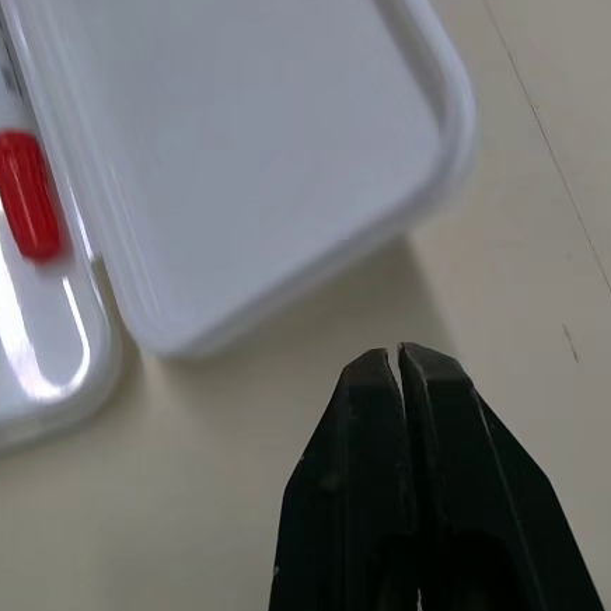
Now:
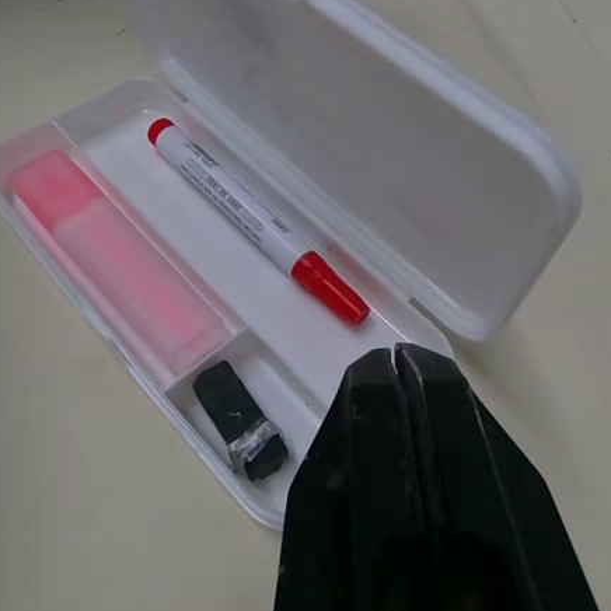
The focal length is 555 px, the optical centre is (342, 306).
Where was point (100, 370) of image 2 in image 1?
out of view
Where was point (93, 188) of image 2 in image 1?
out of view
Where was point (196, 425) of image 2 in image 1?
out of view
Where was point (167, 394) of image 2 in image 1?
out of view
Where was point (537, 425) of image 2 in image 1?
[198, 505]
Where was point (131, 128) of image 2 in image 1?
out of view
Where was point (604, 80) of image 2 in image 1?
[536, 69]
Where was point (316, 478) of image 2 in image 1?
on the gripper
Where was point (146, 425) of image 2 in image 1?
out of view
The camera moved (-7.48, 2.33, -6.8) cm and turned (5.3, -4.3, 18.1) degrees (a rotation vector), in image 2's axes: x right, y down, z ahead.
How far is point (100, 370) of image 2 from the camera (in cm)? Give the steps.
Match in image 1: out of view, so can't triangulate
Depth ~ 19.2 cm
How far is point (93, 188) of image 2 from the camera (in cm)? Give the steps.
Match in image 1: out of view, so can't triangulate
Depth ~ 22.4 cm
